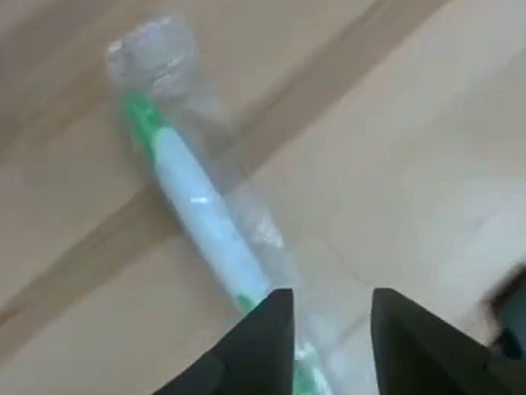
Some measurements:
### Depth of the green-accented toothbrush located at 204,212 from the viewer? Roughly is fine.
Roughly 5 inches from the viewpoint.

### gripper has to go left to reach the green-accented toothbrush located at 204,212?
Yes

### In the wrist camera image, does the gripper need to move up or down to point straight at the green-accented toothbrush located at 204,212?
Up, in its own frame.

